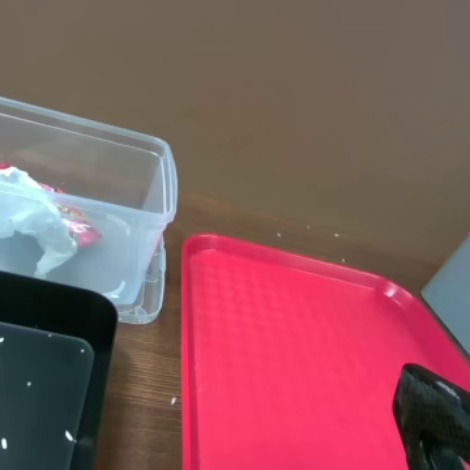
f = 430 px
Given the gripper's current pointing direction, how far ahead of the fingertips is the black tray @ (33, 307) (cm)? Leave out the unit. 18.5
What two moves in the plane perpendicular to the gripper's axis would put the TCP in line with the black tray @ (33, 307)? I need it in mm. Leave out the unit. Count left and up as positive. +117, -111
